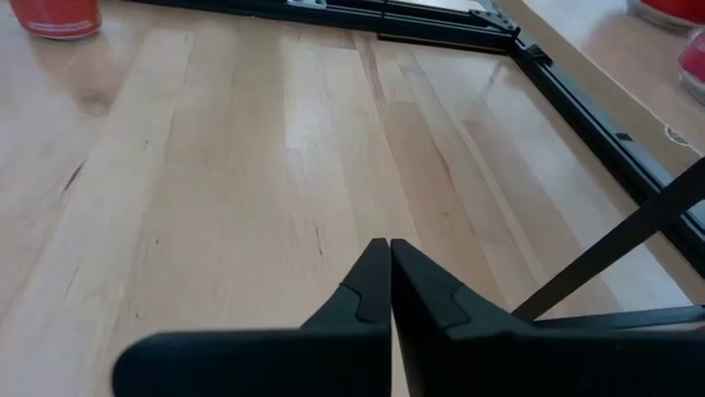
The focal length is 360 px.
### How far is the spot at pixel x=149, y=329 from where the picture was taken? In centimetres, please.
~18.7 cm

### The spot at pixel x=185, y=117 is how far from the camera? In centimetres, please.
~30.0 cm

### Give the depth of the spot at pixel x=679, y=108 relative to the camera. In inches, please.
~5.7 in

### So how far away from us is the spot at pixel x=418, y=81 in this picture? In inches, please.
~16.5 in

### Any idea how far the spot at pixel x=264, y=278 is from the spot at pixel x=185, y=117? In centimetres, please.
~16.6 cm

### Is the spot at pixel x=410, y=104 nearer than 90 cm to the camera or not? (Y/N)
Y

